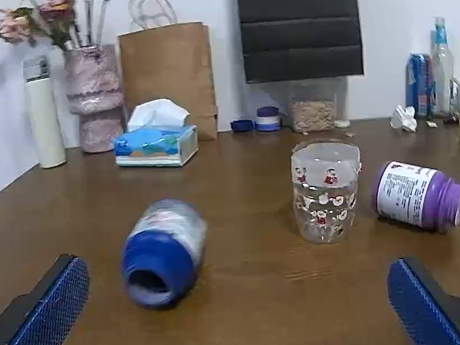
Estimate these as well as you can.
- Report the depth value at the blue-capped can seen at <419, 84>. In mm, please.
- I'd estimate 795 millimeters.
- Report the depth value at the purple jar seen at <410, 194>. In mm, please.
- I'd estimate 327 millimeters.
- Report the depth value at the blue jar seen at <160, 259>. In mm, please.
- I'd estimate 250 millimeters.
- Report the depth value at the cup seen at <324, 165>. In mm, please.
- I'd estimate 311 millimeters.
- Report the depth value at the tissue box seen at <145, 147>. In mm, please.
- I'd estimate 603 millimeters.
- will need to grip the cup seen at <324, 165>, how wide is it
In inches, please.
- It measures about 2.4 inches.
